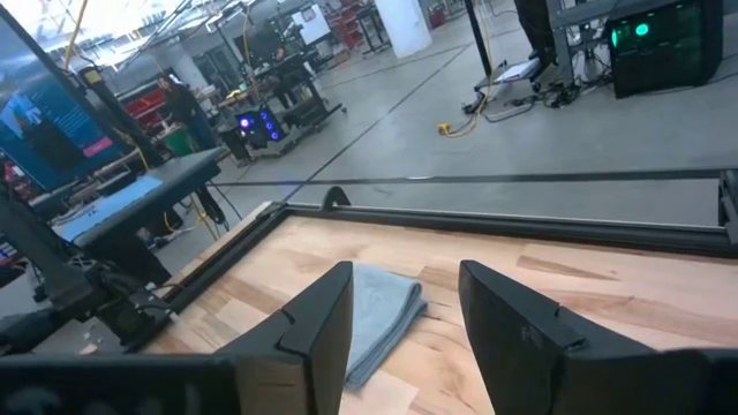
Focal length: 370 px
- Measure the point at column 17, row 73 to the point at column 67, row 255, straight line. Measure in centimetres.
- around 49.8 cm
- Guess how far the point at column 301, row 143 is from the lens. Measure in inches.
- around 183.1 in
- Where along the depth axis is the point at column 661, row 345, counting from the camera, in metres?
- around 0.305 m
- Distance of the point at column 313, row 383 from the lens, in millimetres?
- around 62 mm
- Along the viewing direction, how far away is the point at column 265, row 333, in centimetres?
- around 6.5 cm
